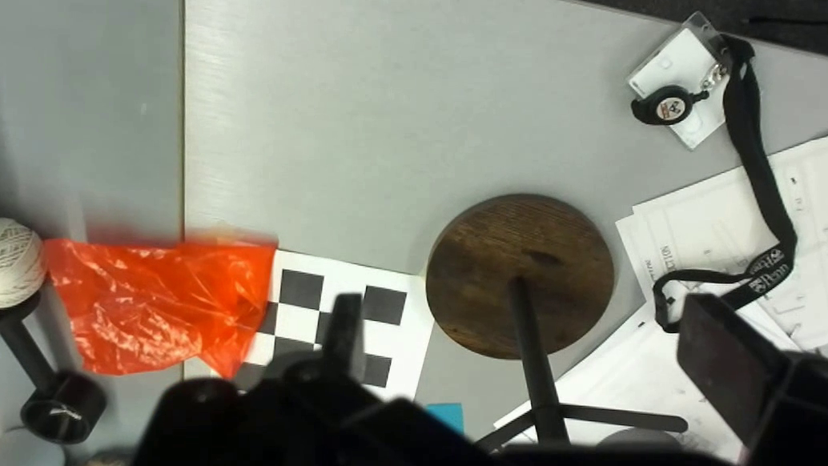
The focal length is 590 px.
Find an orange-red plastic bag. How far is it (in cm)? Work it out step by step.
Location: (166, 305)
Edges: (65, 306), (263, 311)
Apparent size = sqrt((263 - 65)^2 + (311 - 306)^2) = 198 px
Real size: about 18.3 cm
Distance = focal length * real size / apparent size = 590 * 18.3 / 198 = 54.5 cm
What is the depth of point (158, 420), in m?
0.100
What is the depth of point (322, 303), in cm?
57.1
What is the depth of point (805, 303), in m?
0.531
